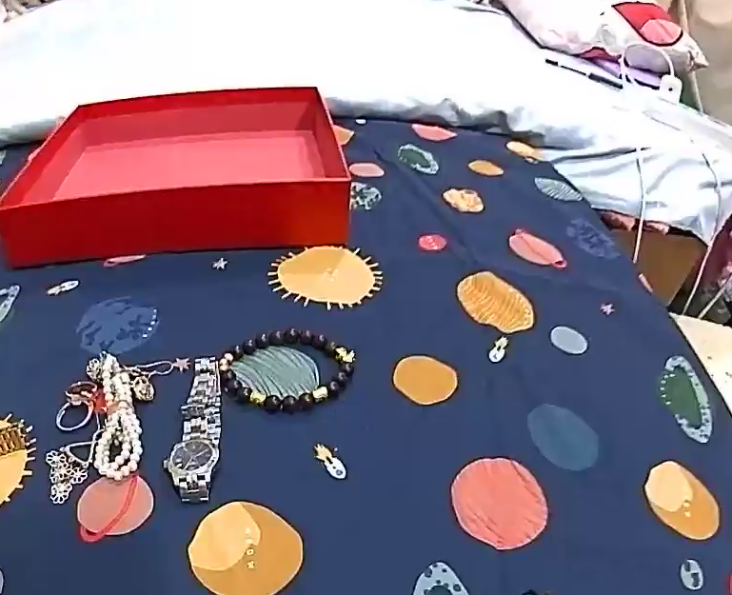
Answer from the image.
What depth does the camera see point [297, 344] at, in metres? 0.325 meters
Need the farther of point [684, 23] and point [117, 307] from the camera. Point [684, 23]
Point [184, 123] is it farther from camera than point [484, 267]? Yes
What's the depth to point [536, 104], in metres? 0.678 meters
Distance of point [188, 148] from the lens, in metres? 0.546 meters
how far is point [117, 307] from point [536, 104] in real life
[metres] 0.551 meters
